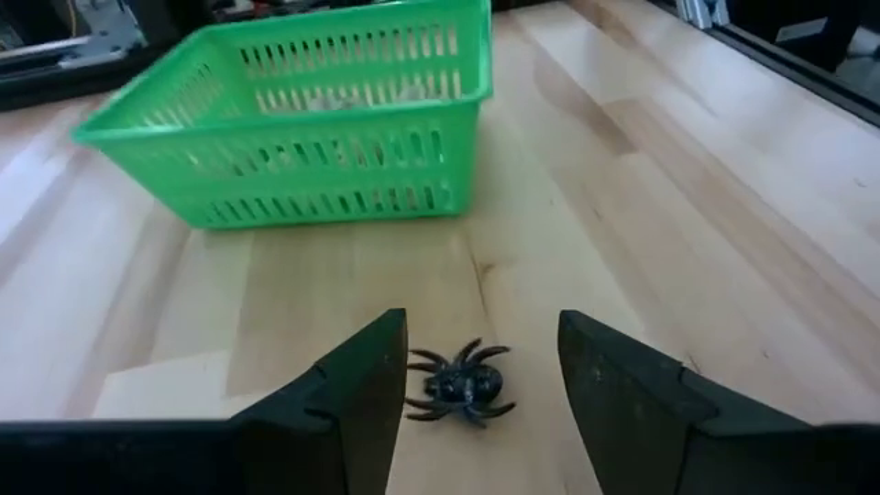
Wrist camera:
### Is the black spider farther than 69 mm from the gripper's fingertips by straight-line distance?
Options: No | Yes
No

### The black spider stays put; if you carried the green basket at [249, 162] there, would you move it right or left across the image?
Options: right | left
right

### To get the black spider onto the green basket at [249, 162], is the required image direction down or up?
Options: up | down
up

